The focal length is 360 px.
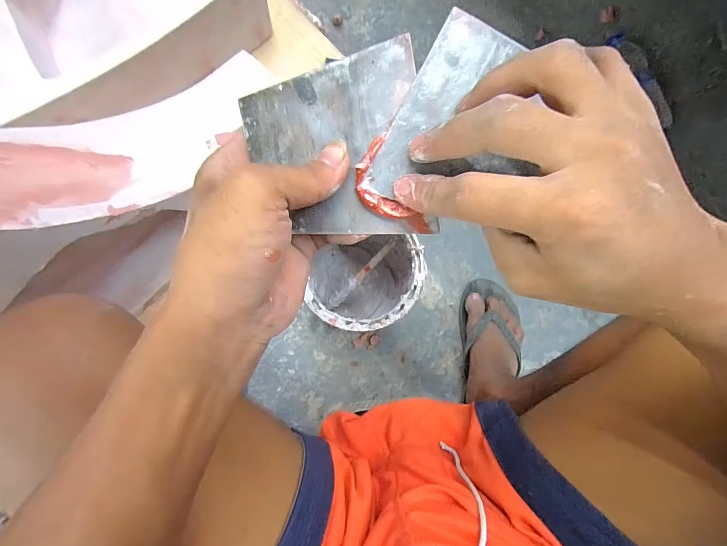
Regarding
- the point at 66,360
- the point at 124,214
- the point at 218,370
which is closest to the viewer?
the point at 218,370

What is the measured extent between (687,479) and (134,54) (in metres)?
0.781

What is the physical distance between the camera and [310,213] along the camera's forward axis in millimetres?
203

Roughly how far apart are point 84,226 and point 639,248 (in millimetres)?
429

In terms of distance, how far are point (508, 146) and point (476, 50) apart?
81mm

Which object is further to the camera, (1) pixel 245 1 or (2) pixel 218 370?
(1) pixel 245 1

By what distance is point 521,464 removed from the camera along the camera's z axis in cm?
35.4

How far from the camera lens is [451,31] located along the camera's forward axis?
0.193 meters

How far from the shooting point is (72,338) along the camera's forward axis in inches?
8.60

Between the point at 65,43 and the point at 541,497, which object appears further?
the point at 65,43

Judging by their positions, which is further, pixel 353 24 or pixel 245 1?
pixel 353 24

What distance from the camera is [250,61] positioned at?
20.33 inches

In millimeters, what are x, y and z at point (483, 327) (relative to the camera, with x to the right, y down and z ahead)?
(205, 93, 613)

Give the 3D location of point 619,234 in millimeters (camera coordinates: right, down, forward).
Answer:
(97, -15, 136)

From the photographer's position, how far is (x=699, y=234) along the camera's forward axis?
0.160 m

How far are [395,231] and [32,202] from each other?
13.21 inches

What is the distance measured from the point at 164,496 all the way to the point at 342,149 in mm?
199

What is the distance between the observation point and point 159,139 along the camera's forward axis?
1.469ft

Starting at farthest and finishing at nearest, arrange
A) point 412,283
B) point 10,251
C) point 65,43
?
point 65,43 > point 412,283 > point 10,251

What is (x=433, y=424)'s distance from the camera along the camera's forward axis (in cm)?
47.8

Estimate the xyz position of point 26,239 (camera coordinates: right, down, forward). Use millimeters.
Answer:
(-288, -29, 306)

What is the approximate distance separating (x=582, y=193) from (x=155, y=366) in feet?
0.639

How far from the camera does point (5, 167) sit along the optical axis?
1.065 ft
